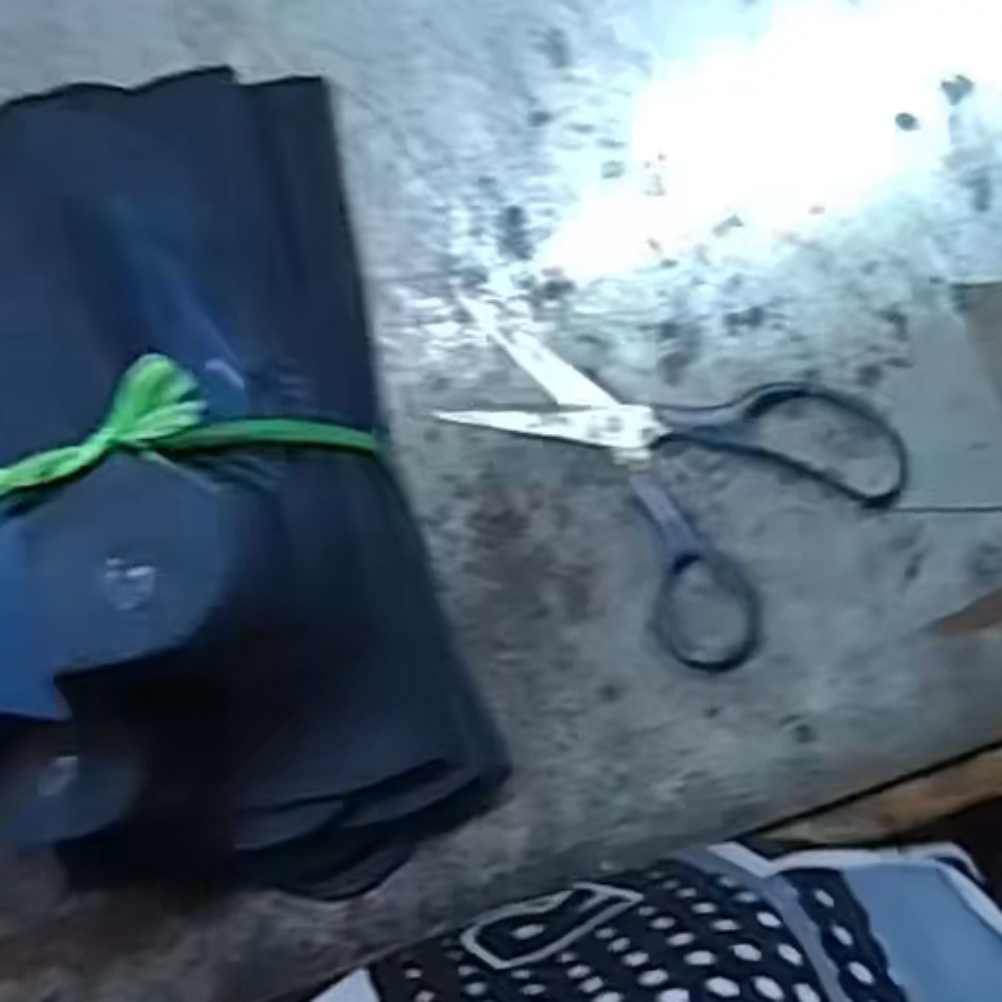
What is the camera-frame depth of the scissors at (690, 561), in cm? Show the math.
Opposite edges: (471, 309), (753, 576)
Real span parallel to the image plane ≈ 14.8 cm
Span in the image = √((753 - 471)² + (576 - 309)²) = 388 px
Focal length ≈ 1290 px
Distance = focal length × real span / span in the image = 1290 × 14.8 / 388 = 49.2 cm
